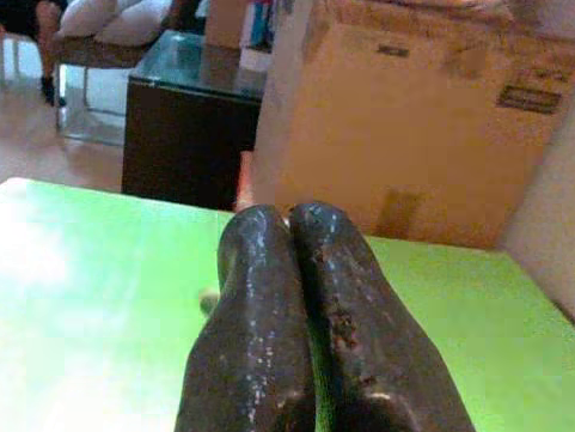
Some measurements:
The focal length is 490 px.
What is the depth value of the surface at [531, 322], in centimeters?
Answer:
51 cm
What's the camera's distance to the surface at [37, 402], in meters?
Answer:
0.29 m
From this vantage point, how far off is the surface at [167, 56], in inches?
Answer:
41 in
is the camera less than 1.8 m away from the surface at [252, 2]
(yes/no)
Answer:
yes
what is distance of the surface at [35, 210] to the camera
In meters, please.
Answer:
0.48 m
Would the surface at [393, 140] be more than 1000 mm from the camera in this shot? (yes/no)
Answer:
no
